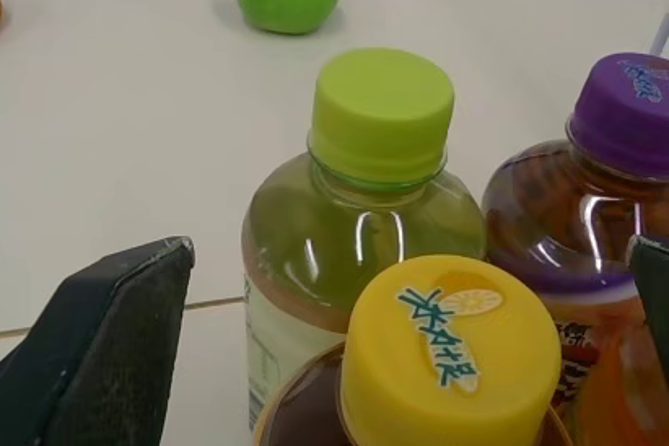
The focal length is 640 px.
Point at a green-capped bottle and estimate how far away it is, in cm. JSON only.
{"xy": [368, 202], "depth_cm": 13.9}
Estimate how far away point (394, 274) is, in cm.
9.4
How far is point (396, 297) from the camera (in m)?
0.091
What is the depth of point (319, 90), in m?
0.132
